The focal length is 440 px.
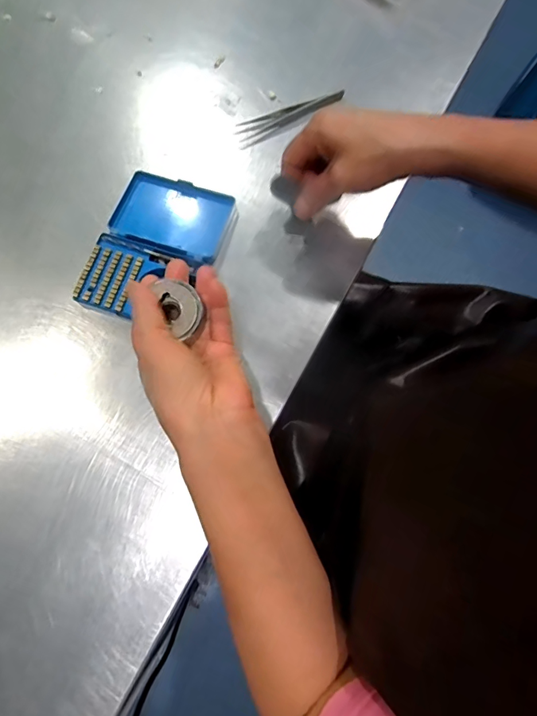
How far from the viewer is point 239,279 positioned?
0.41m

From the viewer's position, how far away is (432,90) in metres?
0.46

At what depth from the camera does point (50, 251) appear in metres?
0.42

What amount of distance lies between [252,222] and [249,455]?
0.24 m

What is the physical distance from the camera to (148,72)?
464mm

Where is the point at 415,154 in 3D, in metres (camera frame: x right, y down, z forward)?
(0.102, -0.142, 0.303)

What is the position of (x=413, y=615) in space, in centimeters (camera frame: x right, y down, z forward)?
(8.0, 14.2, 24.0)

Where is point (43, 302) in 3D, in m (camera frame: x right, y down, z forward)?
(-0.207, -0.052, 0.403)

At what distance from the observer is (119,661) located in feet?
1.09

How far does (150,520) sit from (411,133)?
35.5cm

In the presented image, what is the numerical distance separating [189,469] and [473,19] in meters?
0.57

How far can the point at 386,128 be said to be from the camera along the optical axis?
0.30 meters

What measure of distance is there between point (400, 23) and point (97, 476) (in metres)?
0.55

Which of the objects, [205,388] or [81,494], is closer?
[205,388]

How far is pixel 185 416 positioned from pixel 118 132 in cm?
34.7

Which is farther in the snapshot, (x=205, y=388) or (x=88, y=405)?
(x=88, y=405)

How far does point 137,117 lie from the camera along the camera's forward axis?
1.483 ft

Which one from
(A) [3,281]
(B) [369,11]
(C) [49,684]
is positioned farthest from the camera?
(B) [369,11]

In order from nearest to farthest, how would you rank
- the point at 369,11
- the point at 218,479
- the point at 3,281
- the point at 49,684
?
the point at 218,479 → the point at 49,684 → the point at 3,281 → the point at 369,11

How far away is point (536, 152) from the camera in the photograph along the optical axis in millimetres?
304

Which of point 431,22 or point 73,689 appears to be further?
point 431,22

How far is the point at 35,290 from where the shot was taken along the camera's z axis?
0.41 metres

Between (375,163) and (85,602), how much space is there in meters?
0.40
